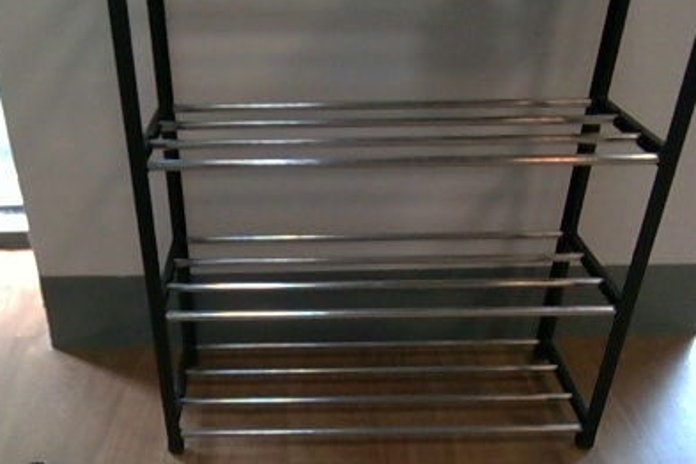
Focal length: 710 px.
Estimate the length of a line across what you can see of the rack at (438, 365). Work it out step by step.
Real span ≈ 51.7 cm
Opposite edges: (130, 175), (675, 175)
Span in the image = 675 − 130 = 545 px
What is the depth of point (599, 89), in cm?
80.4
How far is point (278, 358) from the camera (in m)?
1.020
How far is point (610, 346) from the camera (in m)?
0.795
